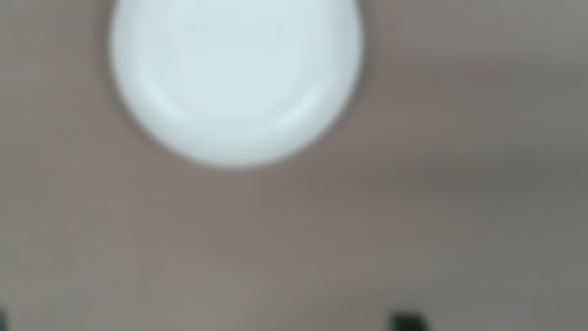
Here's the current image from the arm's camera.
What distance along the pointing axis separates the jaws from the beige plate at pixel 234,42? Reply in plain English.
38.2 centimetres more.
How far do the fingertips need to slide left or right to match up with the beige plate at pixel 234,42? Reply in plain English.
That's 0.5 centimetres to the right.
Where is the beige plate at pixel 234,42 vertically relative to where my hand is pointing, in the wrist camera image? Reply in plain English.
It's 5.6 centimetres up.
